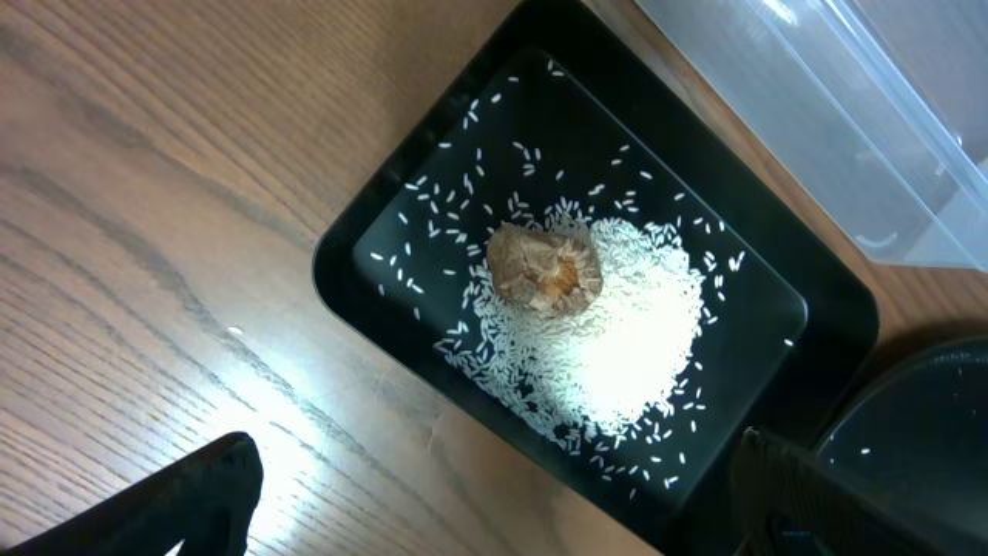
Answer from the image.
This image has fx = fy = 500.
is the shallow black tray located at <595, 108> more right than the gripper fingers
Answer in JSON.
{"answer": true}
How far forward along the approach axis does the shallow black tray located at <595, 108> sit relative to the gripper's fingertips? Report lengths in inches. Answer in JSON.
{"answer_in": 8.8}
